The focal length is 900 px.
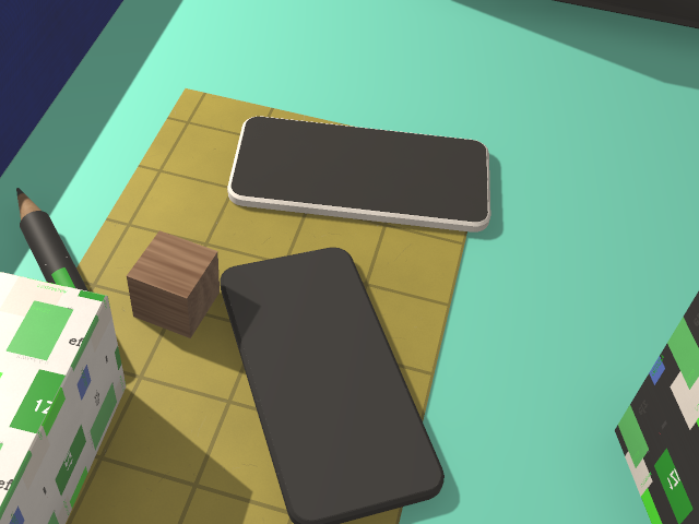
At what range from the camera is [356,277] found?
493 mm

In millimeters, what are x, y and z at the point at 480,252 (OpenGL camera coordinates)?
(75, 5, -524)

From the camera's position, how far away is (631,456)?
437 mm

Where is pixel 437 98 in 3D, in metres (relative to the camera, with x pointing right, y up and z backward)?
(0.059, 0.111, -0.612)

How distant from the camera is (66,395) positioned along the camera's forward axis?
0.364 metres

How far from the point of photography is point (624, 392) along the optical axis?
0.470 meters

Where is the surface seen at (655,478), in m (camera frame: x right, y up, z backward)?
(0.139, -0.099, -0.415)

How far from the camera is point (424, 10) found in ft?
2.227

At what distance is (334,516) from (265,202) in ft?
0.650

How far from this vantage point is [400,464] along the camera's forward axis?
16.59 inches

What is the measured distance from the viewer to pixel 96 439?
41.5 cm

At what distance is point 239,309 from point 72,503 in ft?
0.423

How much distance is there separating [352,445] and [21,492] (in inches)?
6.05

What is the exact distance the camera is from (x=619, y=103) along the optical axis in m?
0.624

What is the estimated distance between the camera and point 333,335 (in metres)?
0.466

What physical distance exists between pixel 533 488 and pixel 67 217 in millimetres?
297

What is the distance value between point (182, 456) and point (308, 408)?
64 mm

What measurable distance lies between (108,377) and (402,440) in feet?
0.464
